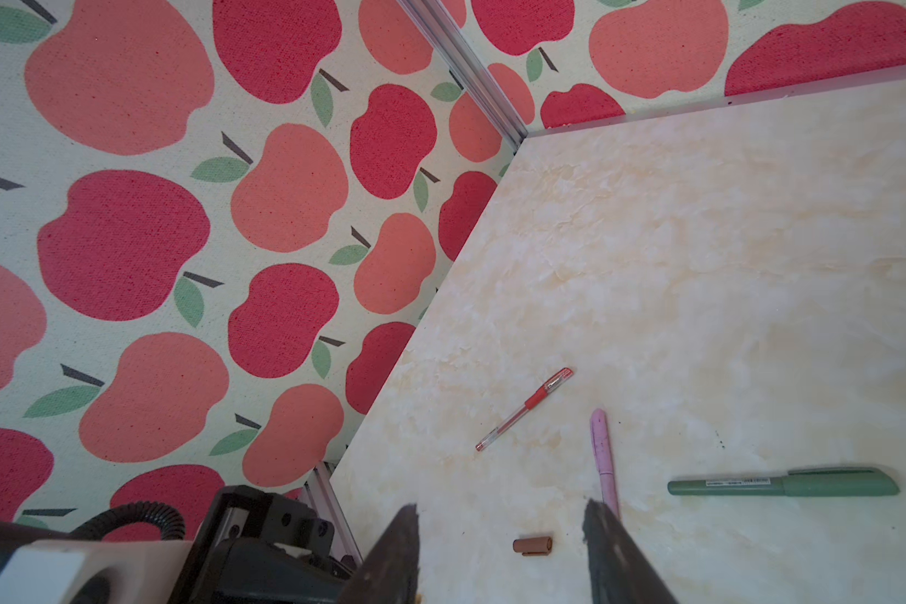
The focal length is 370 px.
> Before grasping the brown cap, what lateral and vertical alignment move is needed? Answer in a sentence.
Centering the claw on the brown cap means moving it 1.2 inches right and 10.5 inches down.
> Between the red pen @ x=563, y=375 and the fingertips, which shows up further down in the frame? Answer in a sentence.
The fingertips are further down in the frame.
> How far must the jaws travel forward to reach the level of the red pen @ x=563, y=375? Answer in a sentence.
Along where the gripper points, the separation between its tips and the red pen is 11.3 inches.
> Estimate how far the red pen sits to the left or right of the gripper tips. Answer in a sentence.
The sideways correction needed to align the end effector with the red pen is 3.0 inches right.
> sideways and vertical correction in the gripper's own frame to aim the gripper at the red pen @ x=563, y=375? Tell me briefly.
It's 3.0 inches right and 6.5 inches down.
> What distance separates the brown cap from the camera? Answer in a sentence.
From the lens, the brown cap is about 14.2 inches away.
